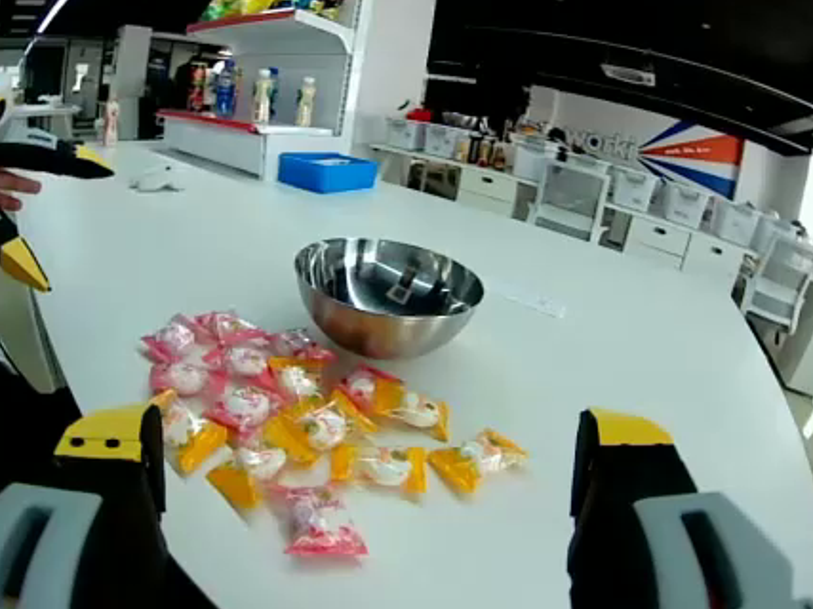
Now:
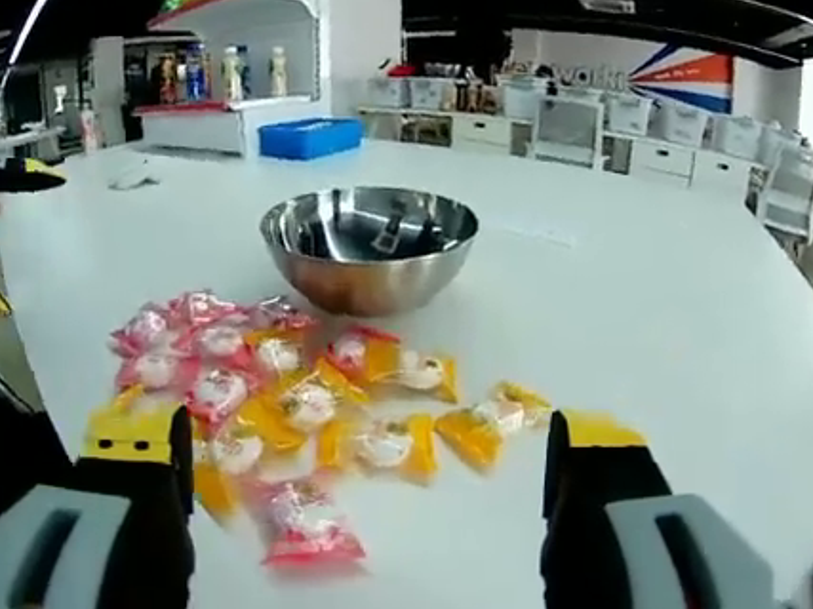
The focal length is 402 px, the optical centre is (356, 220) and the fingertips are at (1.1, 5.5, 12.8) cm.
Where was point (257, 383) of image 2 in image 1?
[280, 403]
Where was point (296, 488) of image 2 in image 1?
[315, 493]
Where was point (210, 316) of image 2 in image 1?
[236, 337]
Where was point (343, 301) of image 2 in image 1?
[359, 343]
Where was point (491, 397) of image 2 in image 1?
[476, 440]
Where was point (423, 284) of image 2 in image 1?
[429, 338]
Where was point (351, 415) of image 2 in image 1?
[356, 441]
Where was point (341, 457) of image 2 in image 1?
[352, 474]
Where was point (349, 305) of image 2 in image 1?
[363, 347]
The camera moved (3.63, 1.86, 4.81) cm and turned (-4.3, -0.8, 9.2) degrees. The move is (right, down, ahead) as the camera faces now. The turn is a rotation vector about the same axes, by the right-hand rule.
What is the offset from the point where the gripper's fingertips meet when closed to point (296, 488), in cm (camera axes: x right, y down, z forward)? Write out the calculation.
In image 1: (315, 493)
Lens distortion: too large to triangulate
Depth ≈ 17.7 cm
Right of the camera ≈ -3.2 cm
Down from the camera ≈ 14.2 cm
Offset = (right, down, depth) − fingertips = (-3.2, 14.2, 17.7) − (1.1, 5.5, 12.8) = (-4.3, 8.7, 4.9) cm
Is that point where the fingertips would close? no
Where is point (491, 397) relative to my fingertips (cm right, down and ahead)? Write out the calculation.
In image 1: (476, 440)
Lens distortion: too large to triangulate
Depth ≈ 26.1 cm
Right of the camera ≈ 9.8 cm
Down from the camera ≈ 12.9 cm
Offset = (right, down, depth) − fingertips = (9.8, 12.9, 26.1) − (1.1, 5.5, 12.8) = (8.7, 7.4, 13.3) cm
Is that point where the fingertips would close? no
